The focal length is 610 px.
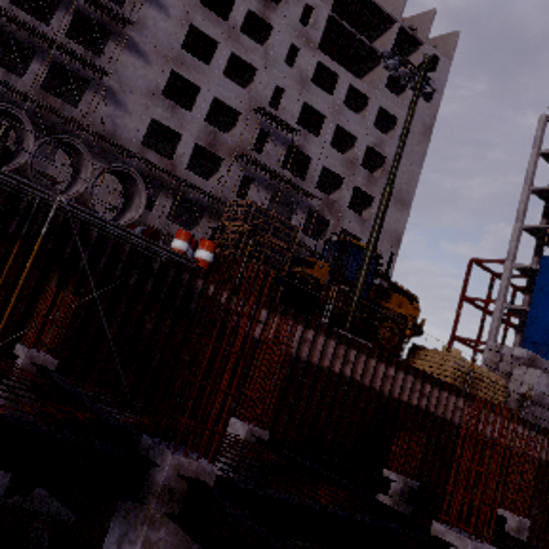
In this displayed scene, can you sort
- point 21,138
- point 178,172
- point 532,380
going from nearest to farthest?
point 21,138
point 532,380
point 178,172

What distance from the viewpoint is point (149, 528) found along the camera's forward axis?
6.14m

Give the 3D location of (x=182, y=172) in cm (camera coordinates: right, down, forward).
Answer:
(-680, -754, 4345)

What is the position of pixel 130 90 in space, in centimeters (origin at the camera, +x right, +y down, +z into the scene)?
(-1003, -1287, 4023)

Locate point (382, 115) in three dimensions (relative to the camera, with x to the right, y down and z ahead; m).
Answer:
(10.06, -15.43, 58.55)

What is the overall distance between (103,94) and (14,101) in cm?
593

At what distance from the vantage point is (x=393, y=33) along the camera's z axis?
56.4 metres

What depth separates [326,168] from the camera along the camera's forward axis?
52.6 m

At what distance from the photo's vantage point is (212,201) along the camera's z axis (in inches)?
1774

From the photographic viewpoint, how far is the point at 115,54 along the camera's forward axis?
39215 millimetres

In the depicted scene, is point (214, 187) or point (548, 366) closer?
point (548, 366)

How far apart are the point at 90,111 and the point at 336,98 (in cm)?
2276

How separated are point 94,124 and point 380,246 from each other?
1136 inches

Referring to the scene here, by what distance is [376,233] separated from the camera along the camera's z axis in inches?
893

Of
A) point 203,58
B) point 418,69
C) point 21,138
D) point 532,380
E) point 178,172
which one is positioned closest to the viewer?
point 21,138

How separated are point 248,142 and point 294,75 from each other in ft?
24.5

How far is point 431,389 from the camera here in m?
24.1

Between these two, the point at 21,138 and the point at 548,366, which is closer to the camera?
the point at 21,138

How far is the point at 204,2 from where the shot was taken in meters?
47.6

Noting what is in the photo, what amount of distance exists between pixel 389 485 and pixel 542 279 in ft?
151

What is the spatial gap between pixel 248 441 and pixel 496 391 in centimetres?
1794

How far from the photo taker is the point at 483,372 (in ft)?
90.0
